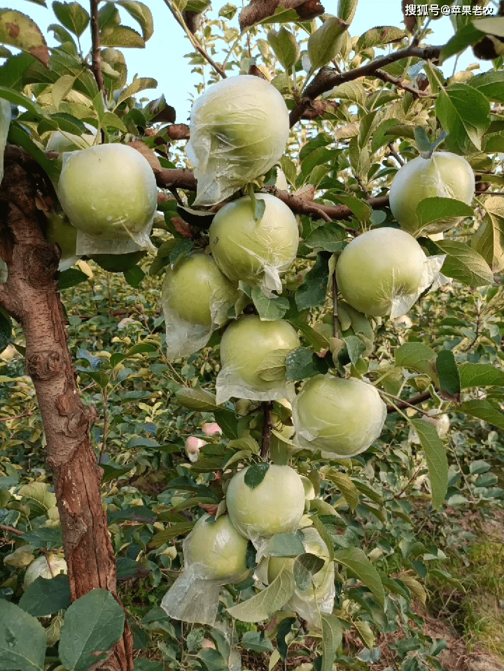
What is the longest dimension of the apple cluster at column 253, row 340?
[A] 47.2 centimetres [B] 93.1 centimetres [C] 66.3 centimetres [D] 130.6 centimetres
[A]
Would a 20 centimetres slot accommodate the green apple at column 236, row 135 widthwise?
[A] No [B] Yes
[B]
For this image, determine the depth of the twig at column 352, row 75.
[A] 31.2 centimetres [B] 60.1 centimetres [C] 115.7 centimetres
[B]
